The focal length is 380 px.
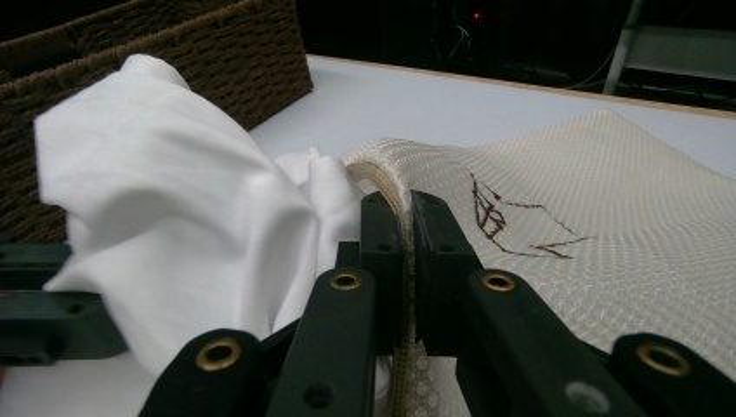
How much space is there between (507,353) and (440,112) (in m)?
0.375

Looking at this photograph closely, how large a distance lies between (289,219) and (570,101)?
37.0 cm

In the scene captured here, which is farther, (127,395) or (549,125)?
(549,125)

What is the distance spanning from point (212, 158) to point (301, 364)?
10.6cm

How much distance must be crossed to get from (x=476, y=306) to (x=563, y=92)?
0.417 metres

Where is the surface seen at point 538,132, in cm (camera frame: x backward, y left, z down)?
(-34.0, -15.5, -6.8)

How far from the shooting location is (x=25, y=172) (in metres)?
0.280

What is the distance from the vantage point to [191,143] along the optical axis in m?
0.135

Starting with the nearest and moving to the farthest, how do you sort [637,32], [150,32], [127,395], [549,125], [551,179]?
1. [127,395]
2. [551,179]
3. [549,125]
4. [150,32]
5. [637,32]

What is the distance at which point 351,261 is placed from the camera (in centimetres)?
8.7

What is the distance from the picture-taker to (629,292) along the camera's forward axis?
8.07 inches

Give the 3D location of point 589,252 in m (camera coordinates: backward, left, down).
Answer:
(-0.230, -0.136, 0.027)

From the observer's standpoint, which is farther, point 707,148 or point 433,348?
point 707,148

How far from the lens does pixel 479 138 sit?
1.173 ft

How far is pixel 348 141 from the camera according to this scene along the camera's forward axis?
380mm

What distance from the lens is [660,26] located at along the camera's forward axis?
1234 millimetres

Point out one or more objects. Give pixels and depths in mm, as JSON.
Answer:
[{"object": "shirt", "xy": [165, 183], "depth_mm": 127}]

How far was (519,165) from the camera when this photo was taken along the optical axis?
30.6cm
